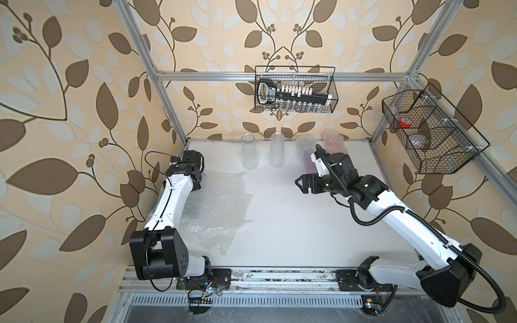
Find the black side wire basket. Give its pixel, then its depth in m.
(426, 124), 0.816 m
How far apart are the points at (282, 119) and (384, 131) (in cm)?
61.0
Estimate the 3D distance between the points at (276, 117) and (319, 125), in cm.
26.5
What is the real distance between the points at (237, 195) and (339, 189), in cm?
53.8
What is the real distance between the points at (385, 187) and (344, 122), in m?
0.738
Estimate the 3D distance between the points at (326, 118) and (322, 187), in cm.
61.3
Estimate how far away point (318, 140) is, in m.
1.241
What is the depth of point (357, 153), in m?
1.132
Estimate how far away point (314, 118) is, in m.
1.147
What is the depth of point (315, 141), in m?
1.232
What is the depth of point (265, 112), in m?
1.117
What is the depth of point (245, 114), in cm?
111.8
